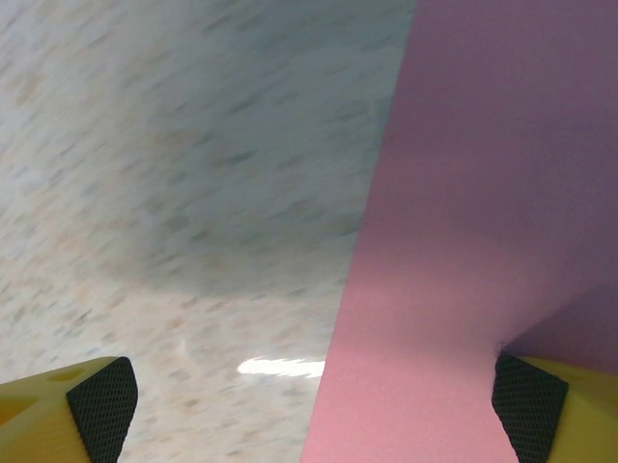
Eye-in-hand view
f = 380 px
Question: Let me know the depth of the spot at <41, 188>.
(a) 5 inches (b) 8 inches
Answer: a

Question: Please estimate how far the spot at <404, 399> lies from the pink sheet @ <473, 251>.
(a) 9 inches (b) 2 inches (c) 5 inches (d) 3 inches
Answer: b

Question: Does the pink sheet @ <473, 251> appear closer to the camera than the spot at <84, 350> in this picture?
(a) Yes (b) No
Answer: a

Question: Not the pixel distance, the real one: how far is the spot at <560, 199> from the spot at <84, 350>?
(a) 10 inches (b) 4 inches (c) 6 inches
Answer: c

